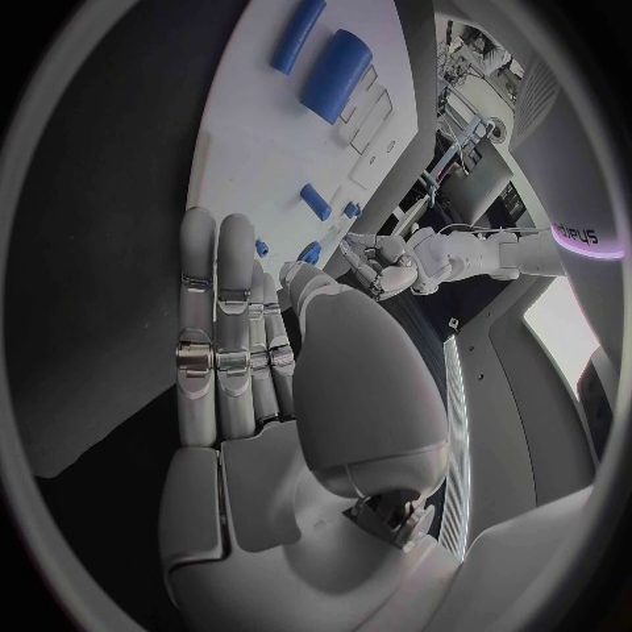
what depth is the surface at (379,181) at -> approximately 35.0 centimetres
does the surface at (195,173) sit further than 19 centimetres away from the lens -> no
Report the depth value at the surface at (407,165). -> approximately 42.8 centimetres
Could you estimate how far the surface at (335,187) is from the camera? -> approximately 24.6 centimetres
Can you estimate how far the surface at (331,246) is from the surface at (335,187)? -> approximately 20.7 centimetres
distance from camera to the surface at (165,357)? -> approximately 22.5 centimetres
